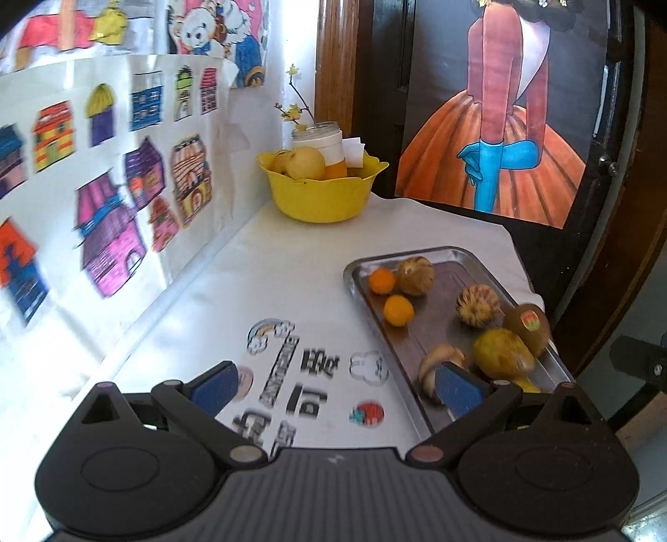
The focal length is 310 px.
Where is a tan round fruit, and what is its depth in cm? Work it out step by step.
Pixel: (415, 273)
Opposite edges: (396, 280), (434, 273)
Size in the image = √((434 − 396)² + (280 − 273)²) = 39 px
True size ≈ 4.8 cm
Distance = focal length × true size ÷ size in the image = 310 × 4.8 ÷ 39 = 38.2 cm
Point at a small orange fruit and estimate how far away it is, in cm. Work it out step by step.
Pixel: (399, 313)
Opposite edges: (386, 299), (409, 322)
Size in the image = √((409 − 386)² + (322 − 299)²) = 33 px
True size ≈ 3.5 cm
Distance = focal length × true size ÷ size in the image = 310 × 3.5 ÷ 33 = 32.9 cm
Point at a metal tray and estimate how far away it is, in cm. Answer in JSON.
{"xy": [436, 324], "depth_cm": 33.8}
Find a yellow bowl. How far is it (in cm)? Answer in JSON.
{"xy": [337, 200], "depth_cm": 45.4}
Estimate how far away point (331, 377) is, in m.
0.280
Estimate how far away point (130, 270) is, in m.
0.250
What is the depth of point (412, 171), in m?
0.792
